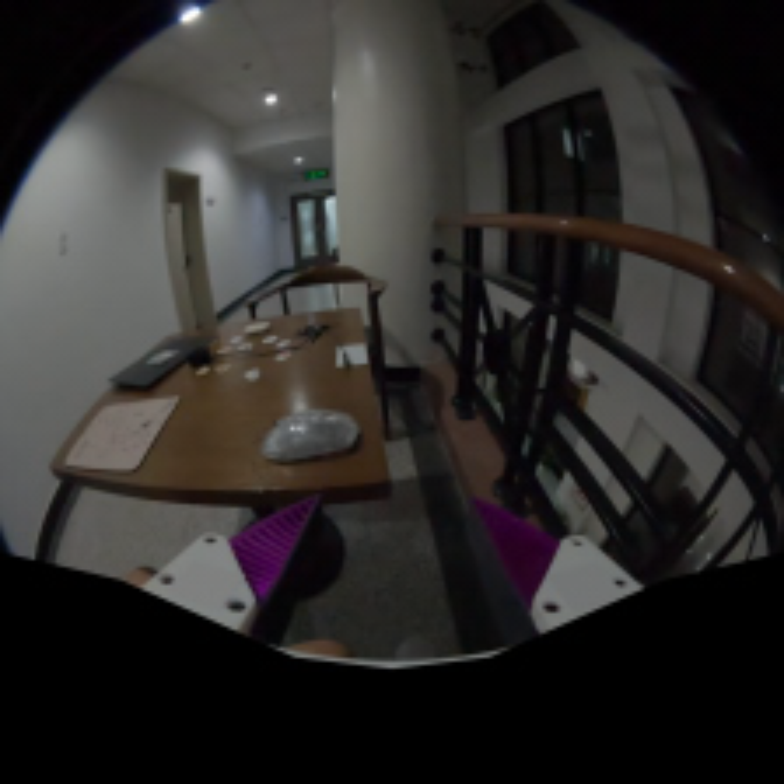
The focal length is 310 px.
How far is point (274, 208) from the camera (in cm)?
573.8
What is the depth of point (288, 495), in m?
0.32
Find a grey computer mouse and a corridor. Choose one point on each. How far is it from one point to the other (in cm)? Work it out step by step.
Grey computer mouse: at (313, 432), depth ≈ 37.6 cm
Corridor: at (264, 194), depth ≈ 488.4 cm
Difference across the image ≈ 479.0 cm
Depth difference = 488.4 - 37.6 = 450.8 cm
Straight-line distance = √(difference across the image² + depth difference²) = √(479.0² + 450.8²) = 657.8 cm
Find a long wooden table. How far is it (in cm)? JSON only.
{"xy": [218, 421], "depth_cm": 42.7}
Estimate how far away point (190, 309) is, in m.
3.23
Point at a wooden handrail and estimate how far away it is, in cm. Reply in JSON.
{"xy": [589, 229], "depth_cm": 38.1}
